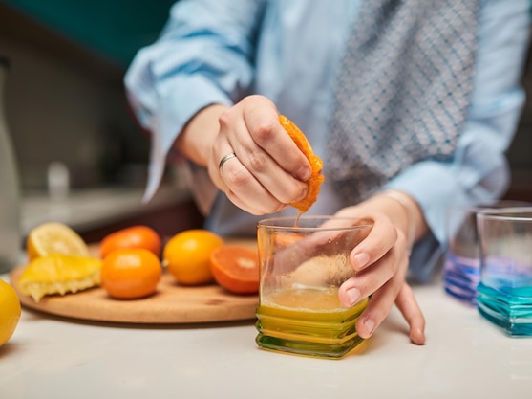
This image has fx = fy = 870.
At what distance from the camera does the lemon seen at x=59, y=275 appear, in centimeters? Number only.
69.0
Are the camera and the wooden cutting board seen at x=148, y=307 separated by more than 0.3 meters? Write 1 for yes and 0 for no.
1
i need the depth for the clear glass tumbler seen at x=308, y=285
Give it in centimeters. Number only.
59.7
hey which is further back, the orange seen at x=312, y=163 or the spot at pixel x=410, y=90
spot at pixel x=410, y=90
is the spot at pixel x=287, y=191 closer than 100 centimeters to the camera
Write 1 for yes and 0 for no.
1
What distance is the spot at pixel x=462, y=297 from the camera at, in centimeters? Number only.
72.7
